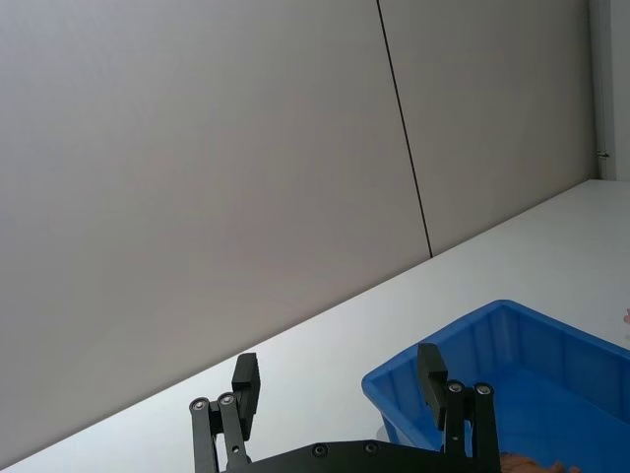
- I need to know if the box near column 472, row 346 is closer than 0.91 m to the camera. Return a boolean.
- true
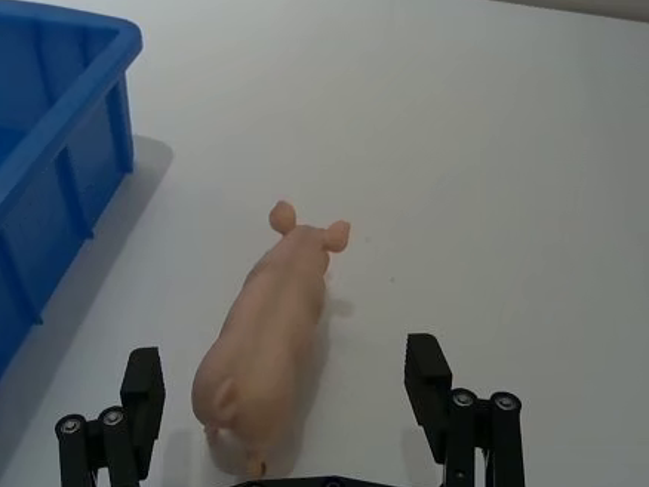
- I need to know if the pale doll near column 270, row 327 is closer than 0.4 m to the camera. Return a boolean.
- true
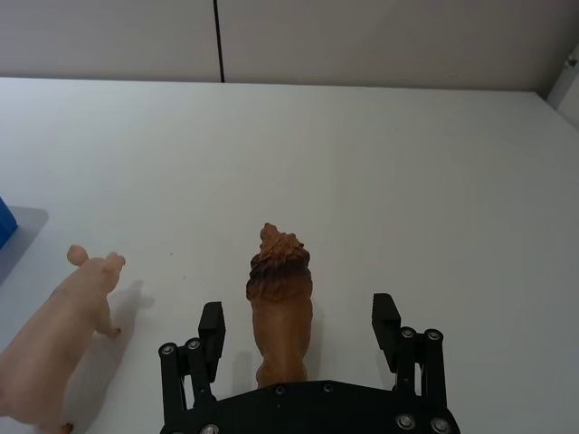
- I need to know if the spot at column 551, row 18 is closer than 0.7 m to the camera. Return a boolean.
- true
